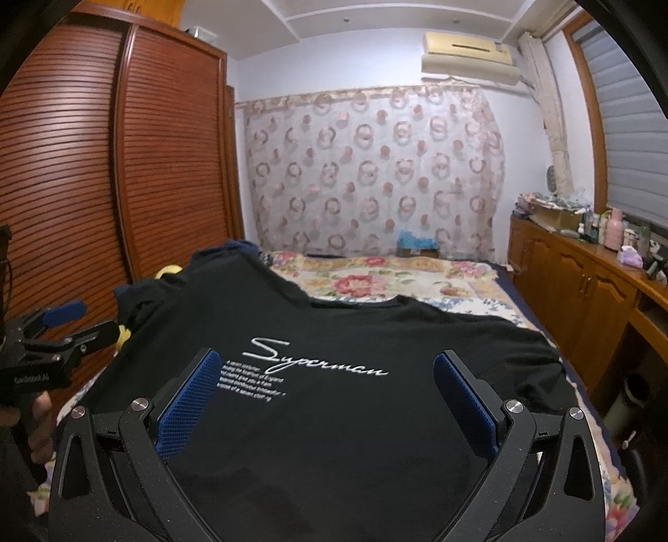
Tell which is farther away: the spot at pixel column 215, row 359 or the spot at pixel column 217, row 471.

The spot at pixel column 217, row 471

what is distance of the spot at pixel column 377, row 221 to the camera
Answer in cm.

208.2 centimeters

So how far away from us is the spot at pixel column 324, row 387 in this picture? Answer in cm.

29.8 centimeters

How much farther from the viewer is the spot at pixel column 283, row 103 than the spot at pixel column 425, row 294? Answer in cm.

76.7 centimeters

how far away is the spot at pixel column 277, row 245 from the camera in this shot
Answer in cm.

236.5 centimeters

